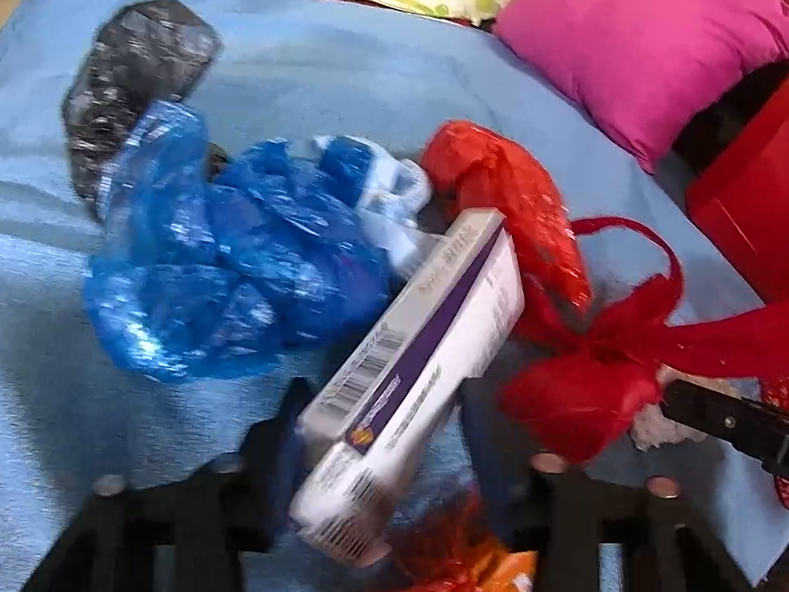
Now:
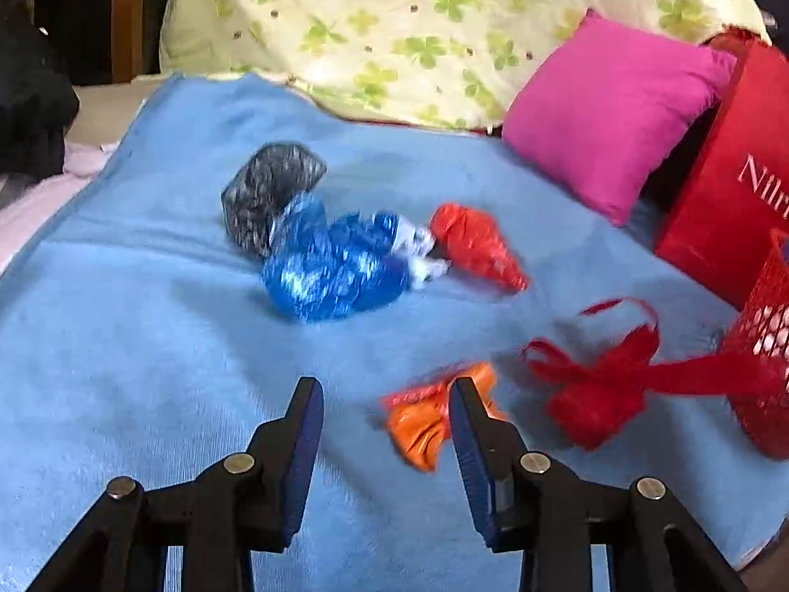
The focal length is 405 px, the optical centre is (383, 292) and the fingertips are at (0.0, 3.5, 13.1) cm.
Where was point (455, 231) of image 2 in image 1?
[476, 175]
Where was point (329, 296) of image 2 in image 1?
[216, 351]
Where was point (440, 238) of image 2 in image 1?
[446, 184]
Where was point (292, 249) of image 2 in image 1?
[137, 239]
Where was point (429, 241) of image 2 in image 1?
[424, 189]
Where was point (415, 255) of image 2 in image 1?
[398, 220]
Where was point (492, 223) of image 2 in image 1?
[538, 167]
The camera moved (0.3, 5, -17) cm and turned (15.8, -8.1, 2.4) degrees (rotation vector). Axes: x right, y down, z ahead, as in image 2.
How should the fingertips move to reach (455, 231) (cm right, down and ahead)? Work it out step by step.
In image 1: (476, 175)
Lens distortion: small
Without the rotation = (476, 175) rotated by (-15.8, 8.1, -2.4) degrees = (531, 283)
Disparity in x = 531 - 455 = 76 px
Pixels from centre = 531 - 383 = 148 px
Depth = (focal length × move right - pixels from centre × move ahead) / disparity = (405 × 0.3 - 148 × (-17)) / 76 = (121.5 - (-2516)) / 76 = 2637.5 / 76 = 34.7 cm
Right of the camera ≈ 6.3 cm
Down from the camera ≈ -5.3 cm
From the fingertips = (right, down, depth) - fingertips = (6.3, -5.3, 34.7) - (0.0, 3.5, 13.1) = (6.3, -8.8, 21.6) cm
Would the fingertips close on that exact spot? no
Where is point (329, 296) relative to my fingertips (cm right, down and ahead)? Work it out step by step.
In image 1: (216, 351)
Lens distortion: small
Without the rotation = (216, 351) rotated by (-15.8, 8.1, -2.4) degrees = (274, 473)
Disparity in y = 473 - 296 = 177 px
Pixels from centre = 473 - 292 = 181 px
Depth = (focal length × move down - pixels from centre × move ahead) / disparity = (405 × 5 - 181 × (-17)) / 177 = (2025 - (-3077)) / 177 = 5102 / 177 = 28.8 cm
Right of the camera = (x - centre x) × depth / focal length = (329 - 383) × 28.8 / 405 = -3.8 cm
Down from the camera = (y - centre y) × depth / focal length = (296 - 292) × 28.8 / 405 = 0.3 cm
From the fingertips = (right, down, depth) - fingertips = (-3.8, 0.3, 28.8) - (0.0, 3.5, 13.1) = (-3.8, -3.2, 15.7) cm
Would the fingertips close on that exact spot? no
